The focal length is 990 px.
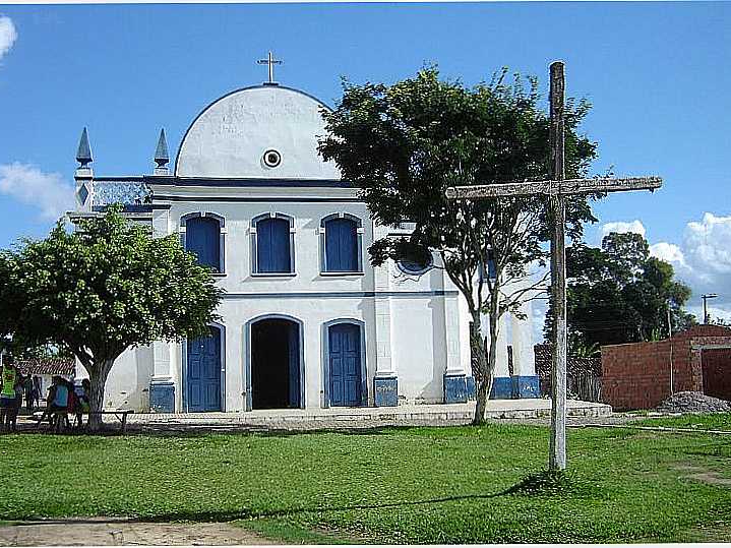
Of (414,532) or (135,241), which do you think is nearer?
(414,532)

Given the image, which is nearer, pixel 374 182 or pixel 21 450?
pixel 21 450

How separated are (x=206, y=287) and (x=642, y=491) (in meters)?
9.67

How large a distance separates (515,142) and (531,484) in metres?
8.04

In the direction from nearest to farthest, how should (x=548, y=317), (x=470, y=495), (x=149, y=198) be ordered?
(x=470, y=495), (x=149, y=198), (x=548, y=317)

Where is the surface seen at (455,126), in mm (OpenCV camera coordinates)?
(1453, -2369, 15890)

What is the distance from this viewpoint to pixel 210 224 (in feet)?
73.1

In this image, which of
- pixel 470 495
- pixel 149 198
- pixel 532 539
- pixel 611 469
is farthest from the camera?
pixel 149 198

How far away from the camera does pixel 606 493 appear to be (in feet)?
29.1

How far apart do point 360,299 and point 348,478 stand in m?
12.4

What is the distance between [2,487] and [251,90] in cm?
1463

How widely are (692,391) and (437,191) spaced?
28.0 ft

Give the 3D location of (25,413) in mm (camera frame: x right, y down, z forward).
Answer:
(-7430, 3048, 21504)

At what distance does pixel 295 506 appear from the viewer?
29.0 ft

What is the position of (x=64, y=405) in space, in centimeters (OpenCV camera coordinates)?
(-498, 217, 1627)

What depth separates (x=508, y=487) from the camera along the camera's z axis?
9646mm

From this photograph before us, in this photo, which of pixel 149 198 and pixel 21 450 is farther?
pixel 149 198

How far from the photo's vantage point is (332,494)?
9496 millimetres

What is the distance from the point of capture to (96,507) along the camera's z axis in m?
8.90

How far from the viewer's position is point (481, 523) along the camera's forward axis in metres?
7.81

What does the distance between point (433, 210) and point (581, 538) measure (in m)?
9.50

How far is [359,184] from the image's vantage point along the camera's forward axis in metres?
16.8

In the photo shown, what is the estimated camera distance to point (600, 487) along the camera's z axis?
9.06 m
